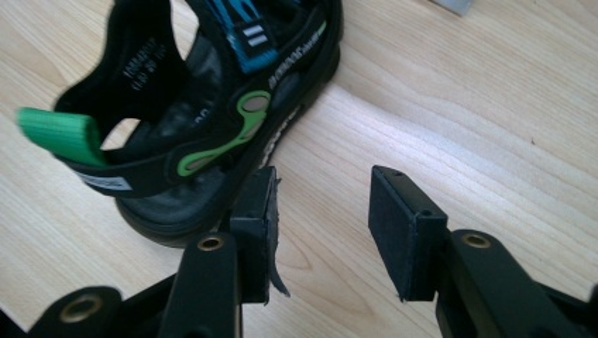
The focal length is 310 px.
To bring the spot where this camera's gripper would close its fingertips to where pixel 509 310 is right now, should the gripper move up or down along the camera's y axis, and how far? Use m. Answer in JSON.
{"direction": "down", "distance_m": 0.017}

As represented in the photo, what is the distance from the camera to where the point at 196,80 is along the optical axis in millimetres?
166

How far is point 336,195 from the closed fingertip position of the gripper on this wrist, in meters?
0.066

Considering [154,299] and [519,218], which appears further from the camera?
[519,218]

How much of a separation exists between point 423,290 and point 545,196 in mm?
142

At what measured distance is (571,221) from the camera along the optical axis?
16.6cm

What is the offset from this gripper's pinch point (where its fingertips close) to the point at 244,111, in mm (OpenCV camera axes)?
(-32, -31, 18)

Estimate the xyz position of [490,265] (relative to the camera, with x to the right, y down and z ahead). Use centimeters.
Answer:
(3.8, 1.9, 6.1)

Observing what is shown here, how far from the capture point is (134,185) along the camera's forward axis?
109 mm

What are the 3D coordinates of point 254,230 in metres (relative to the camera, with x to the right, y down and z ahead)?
(-0.010, 0.015, 0.073)

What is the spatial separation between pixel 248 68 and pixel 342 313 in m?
0.131

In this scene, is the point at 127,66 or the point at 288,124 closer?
the point at 127,66

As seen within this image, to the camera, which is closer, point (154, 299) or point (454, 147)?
point (154, 299)

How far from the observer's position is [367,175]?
177 mm

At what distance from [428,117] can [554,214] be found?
3.39 inches

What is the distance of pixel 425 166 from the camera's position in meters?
0.177

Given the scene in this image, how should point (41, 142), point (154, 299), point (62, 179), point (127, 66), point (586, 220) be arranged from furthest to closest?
1. point (62, 179)
2. point (586, 220)
3. point (127, 66)
4. point (41, 142)
5. point (154, 299)

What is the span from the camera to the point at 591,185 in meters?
0.169

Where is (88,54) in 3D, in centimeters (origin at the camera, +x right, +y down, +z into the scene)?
(-14.2, -7.8, 20.6)

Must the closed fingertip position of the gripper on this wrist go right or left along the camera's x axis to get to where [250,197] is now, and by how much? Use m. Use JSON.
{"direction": "left", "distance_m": 0.022}

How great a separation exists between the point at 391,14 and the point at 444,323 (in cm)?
19.1

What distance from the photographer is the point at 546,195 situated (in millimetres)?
170

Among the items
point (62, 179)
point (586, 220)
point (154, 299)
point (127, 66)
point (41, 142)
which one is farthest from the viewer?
point (62, 179)

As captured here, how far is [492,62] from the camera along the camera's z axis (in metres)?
0.188

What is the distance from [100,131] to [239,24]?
7.5 cm

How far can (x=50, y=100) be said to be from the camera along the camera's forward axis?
200 millimetres
